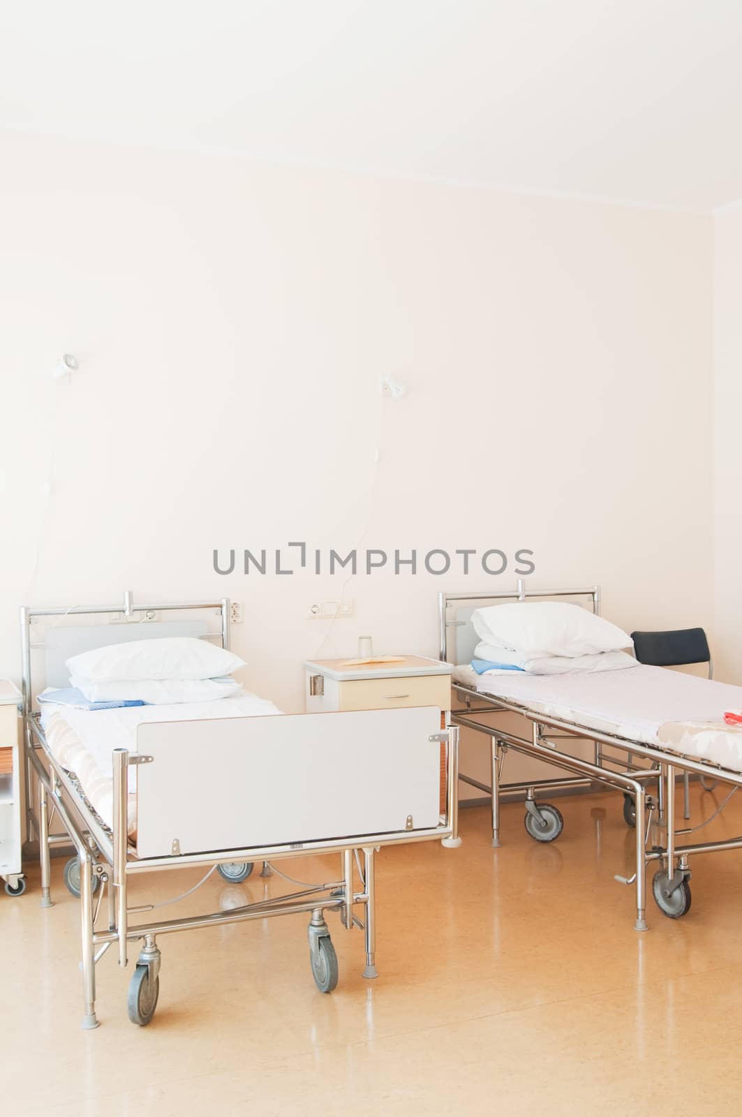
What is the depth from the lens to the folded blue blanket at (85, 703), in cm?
365.6
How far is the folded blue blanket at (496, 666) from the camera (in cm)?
440.6
